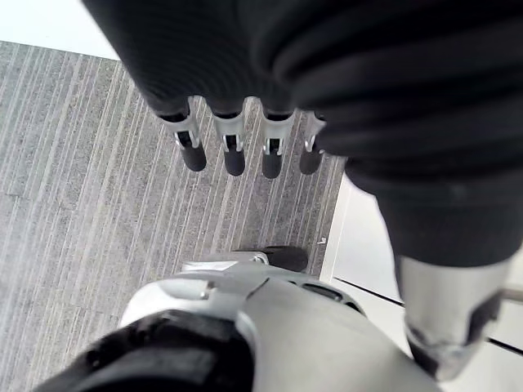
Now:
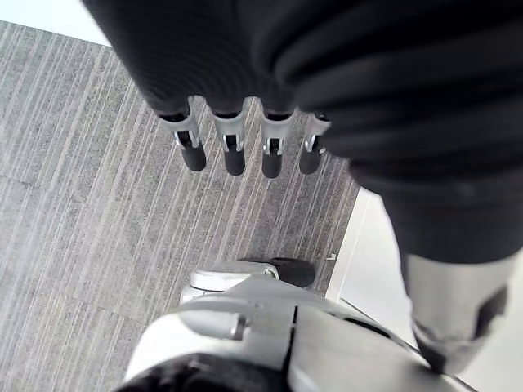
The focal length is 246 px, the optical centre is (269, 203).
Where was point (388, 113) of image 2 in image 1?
on the gripper
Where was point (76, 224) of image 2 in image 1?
[67, 232]
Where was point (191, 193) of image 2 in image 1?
[180, 191]
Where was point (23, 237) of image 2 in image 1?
[14, 249]
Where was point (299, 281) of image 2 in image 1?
[292, 266]
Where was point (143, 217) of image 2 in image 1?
[134, 219]
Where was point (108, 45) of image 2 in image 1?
[85, 53]
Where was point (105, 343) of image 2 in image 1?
hidden
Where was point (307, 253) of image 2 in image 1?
[298, 239]
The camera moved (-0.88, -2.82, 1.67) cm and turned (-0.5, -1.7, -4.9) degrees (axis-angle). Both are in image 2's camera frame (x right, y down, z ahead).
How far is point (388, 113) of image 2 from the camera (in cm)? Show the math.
Same point in image 1: it moves with the camera, so can't triangulate
Depth ≈ 5.3 cm
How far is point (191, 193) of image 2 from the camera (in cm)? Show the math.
Same point in image 1: (180, 191)
Lens distortion: small
With the camera's turn undone = (180, 191) rotated by (0.5, 1.7, 4.9) degrees = (190, 182)
Disparity in y = 182 - 193 = -11 px
Pixels from centre = 182 - 203 = -21 px
Depth = (focal length × move down - pixels from centre × move ahead) / disparity = (246 × (-2.82) - (-21) × 1.67) / (-11) = (-693.72 - (-35.07)) / (-11) = -658.65 / (-11) = 59.9 cm
